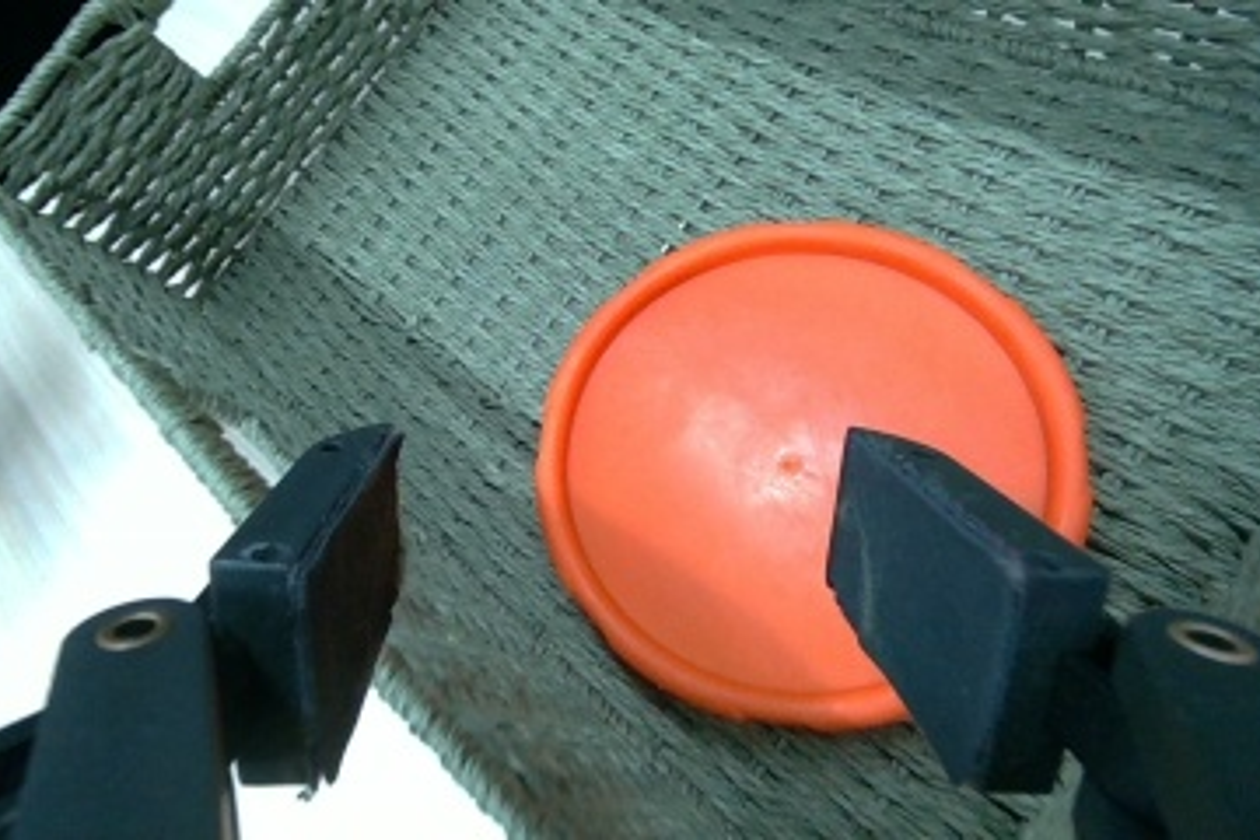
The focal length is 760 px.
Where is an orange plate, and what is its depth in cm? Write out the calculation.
Pixel: (803, 330)
Edges: (619, 651), (982, 281)
Size in pixels = √((982 − 619)² + (651 − 281)²) = 518 px
True size ≈ 14.4 cm
Depth = focal length × true size / size in pixels = 760 × 14.4 / 518 = 21.1 cm
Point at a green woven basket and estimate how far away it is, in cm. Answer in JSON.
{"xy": [334, 229], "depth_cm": 35.2}
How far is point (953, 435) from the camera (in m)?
0.205
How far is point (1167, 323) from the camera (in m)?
0.210
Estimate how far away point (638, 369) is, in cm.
24.7
